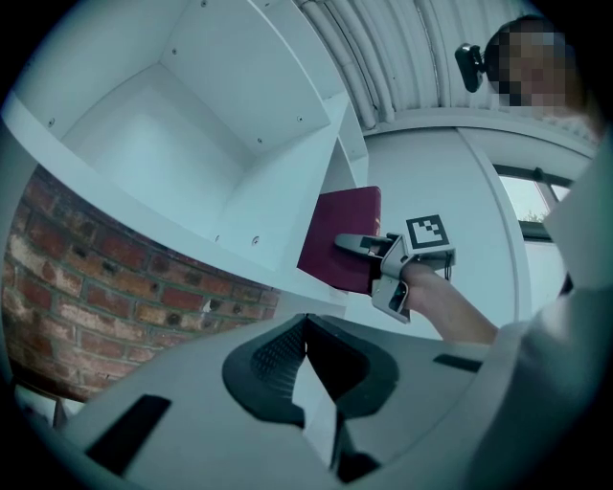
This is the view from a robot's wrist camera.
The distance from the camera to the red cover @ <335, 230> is 295mm.
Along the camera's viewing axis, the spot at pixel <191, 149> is 229mm out.
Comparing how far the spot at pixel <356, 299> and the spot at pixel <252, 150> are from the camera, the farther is the spot at pixel <356, 299>.
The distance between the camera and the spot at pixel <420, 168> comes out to 747mm.
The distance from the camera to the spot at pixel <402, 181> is 781mm.
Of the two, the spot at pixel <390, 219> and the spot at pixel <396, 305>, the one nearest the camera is the spot at pixel <396, 305>.
